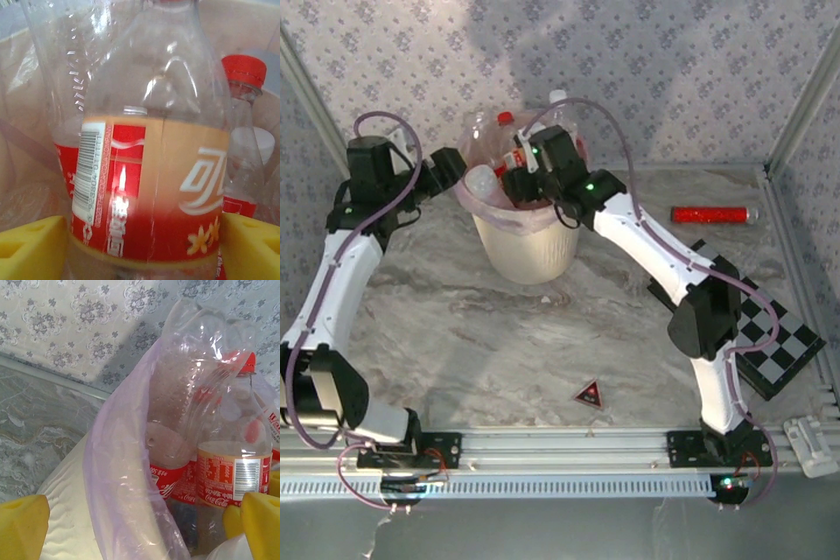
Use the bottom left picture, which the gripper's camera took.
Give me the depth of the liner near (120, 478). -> About 11.2 centimetres
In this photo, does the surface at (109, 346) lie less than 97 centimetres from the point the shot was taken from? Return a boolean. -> True
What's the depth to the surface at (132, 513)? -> About 10.8 centimetres
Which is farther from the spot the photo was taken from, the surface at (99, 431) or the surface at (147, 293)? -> The surface at (147, 293)
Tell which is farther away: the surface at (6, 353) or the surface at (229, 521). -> The surface at (6, 353)
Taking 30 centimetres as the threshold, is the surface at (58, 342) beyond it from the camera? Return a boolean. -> True
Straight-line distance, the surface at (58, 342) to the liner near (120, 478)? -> About 38.9 centimetres
